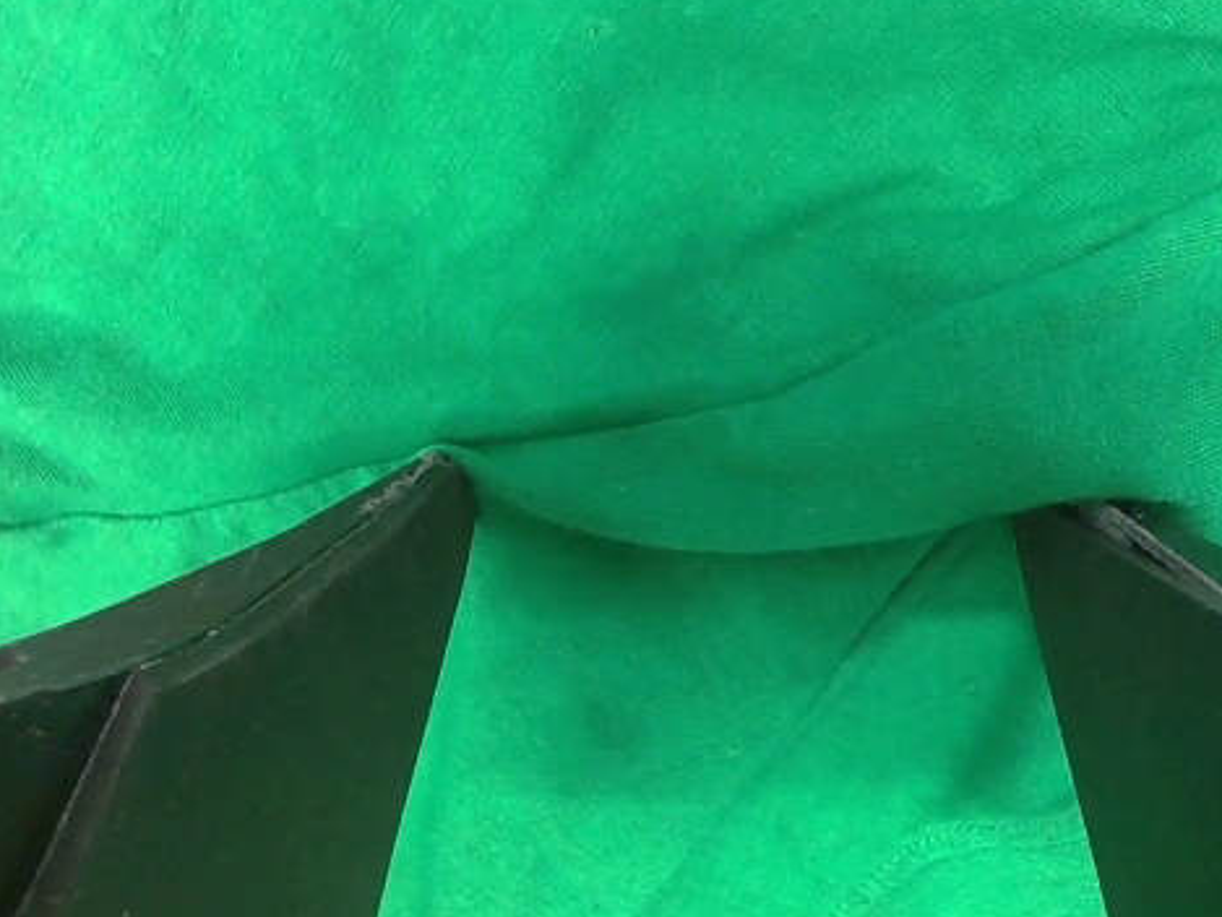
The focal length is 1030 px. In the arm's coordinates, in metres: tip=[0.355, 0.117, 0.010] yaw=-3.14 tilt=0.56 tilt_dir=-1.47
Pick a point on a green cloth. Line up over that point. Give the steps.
Green cloth: at (673, 186)
Spot straight below the gripper: (735, 480)
Error right in the image ≈ -0.007 m
Error up in the image ≈ 0.044 m
Image right, in the arm's axes = (cos(yaw), sin(yaw)) = (cos(-3.14), sin(-3.14)) = (-1.000, -0.002)
Image up, in the arm's axes = (-sin(yaw), cos(yaw)) = (0.002, -1.000)
Move = error right × image right + error up × image up = -0.007 × (-1.000, -0.002) + 0.044 × (0.002, -1.000) = (0.007, -0.044) m
New position = tip + move = (0.355, 0.117) + (0.007, -0.044) = (0.362, 0.073) m
Length of the move = √(0.007² + (-0.044)²) = 0.045 m
Lined up before moving (within 0.02 m)? 0.045 ≥ 0.02, so no
